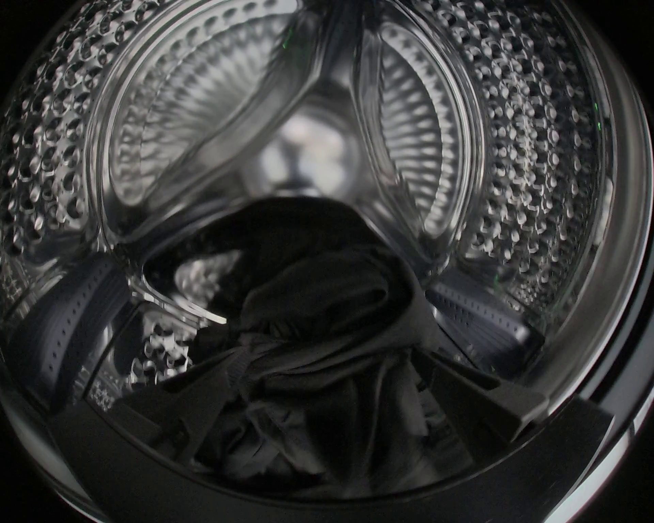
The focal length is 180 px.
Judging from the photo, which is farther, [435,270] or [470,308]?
[435,270]

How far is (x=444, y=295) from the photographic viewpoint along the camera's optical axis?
204mm

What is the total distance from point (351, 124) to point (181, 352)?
0.312 metres

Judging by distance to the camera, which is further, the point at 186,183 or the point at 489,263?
the point at 489,263

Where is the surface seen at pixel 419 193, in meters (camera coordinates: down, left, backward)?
(-0.090, -0.125, -0.211)

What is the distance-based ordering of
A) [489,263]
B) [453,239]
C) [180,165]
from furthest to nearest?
[453,239], [489,263], [180,165]

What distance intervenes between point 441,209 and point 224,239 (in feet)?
0.967

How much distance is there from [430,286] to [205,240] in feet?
0.958

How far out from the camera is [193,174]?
121mm

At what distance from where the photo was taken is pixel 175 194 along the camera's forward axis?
12.4 cm

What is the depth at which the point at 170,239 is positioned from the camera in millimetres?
144

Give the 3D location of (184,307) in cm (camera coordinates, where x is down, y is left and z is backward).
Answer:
(6.1, 18.5, -19.0)

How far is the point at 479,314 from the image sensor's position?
15.6 cm

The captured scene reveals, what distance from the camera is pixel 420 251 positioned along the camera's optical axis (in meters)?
0.244

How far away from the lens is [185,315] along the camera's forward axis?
19.0 centimetres

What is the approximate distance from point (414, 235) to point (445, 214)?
75 mm

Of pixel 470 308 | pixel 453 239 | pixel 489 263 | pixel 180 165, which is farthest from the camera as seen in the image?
pixel 453 239

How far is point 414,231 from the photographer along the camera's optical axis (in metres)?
0.228

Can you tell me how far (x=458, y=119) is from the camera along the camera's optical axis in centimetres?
16.9

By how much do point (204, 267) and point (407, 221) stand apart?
0.255 metres

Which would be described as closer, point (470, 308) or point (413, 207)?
point (470, 308)

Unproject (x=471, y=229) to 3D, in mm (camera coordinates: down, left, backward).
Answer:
(-50, -231, -230)

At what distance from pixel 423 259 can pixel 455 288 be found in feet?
0.224
